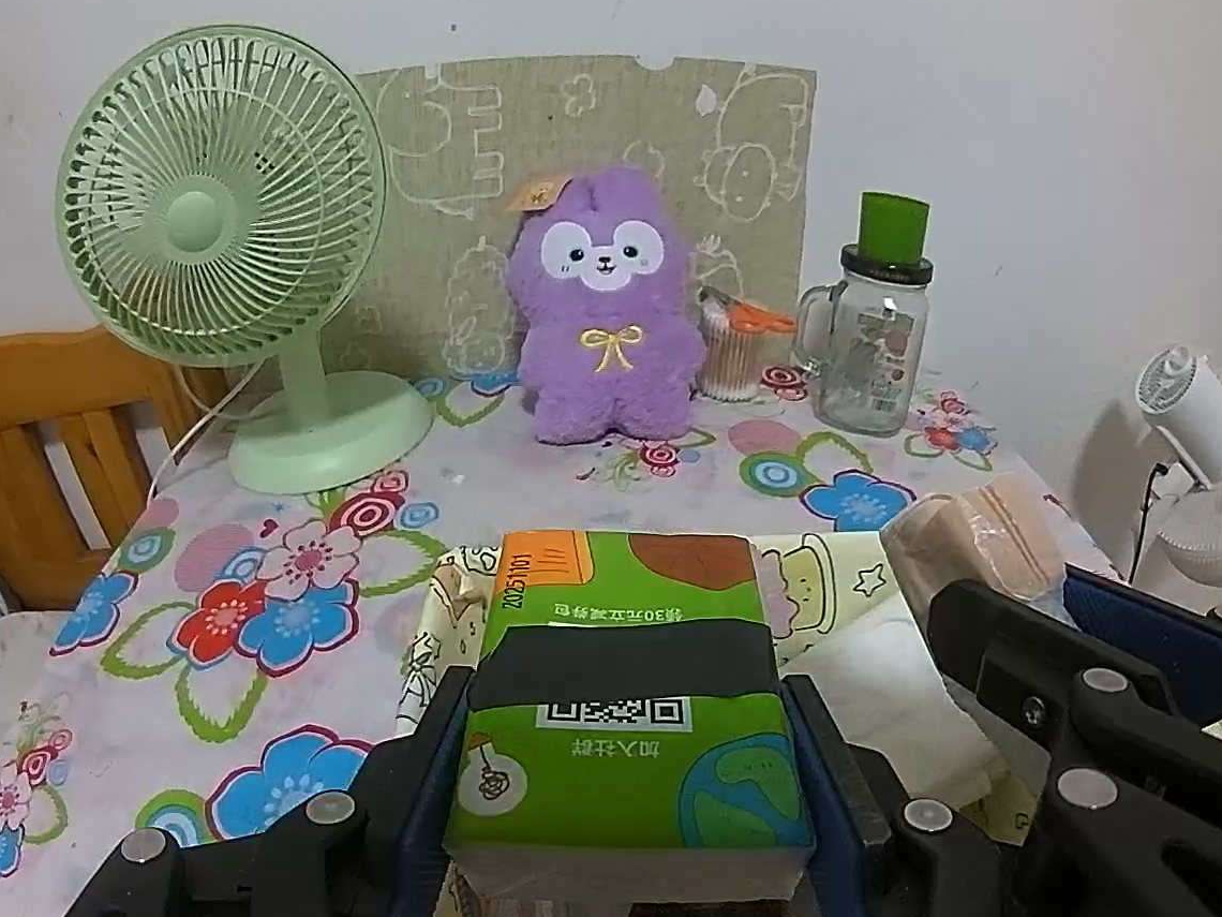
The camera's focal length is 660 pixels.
If this photo were converted to a disparity image with closer points shown lighter, which would be lighter, the purple plush or the green tissue pack?
[A] the purple plush
[B] the green tissue pack
Answer: B
If the green tissue pack and the purple plush swapped places, would the green tissue pack end up closer to the camera than it is now?
[A] no
[B] yes
Answer: A
